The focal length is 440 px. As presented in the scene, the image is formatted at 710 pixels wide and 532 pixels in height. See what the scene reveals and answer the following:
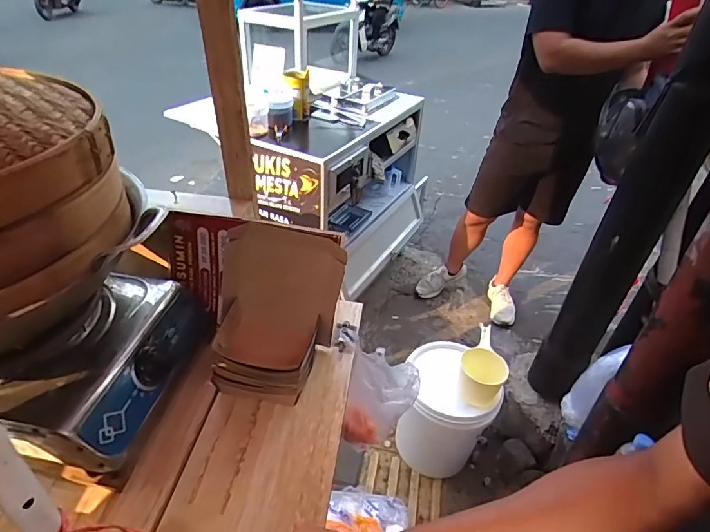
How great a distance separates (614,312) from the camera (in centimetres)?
121.4

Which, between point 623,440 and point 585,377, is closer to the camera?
point 623,440

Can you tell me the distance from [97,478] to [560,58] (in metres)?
1.424

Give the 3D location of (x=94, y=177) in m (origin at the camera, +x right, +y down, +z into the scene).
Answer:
(-0.287, -0.098, 0.481)

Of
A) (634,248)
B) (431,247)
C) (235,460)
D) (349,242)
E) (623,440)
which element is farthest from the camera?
(431,247)

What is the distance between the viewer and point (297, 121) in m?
1.651

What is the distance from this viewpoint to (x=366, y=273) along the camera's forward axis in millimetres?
1772

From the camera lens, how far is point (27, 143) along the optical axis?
43.0 cm

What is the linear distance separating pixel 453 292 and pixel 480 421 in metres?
0.889

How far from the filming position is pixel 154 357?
1.958ft

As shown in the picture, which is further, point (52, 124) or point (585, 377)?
point (585, 377)

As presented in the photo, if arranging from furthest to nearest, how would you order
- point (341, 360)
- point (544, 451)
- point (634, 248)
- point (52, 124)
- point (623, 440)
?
point (544, 451), point (634, 248), point (623, 440), point (341, 360), point (52, 124)

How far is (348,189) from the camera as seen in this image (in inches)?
57.79

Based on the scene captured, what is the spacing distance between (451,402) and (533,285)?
911 millimetres

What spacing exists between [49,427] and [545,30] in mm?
1376

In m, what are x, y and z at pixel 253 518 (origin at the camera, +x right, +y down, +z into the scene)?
(-0.124, 0.308, 0.534)

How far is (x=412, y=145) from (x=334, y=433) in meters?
1.560

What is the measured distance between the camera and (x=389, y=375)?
2.670 feet

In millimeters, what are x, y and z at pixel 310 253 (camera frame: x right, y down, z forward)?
(-63, -18, 626)

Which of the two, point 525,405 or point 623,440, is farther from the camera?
point 525,405

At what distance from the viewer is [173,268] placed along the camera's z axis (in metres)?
0.751

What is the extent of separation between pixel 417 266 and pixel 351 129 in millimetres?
830

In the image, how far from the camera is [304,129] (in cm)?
171.1
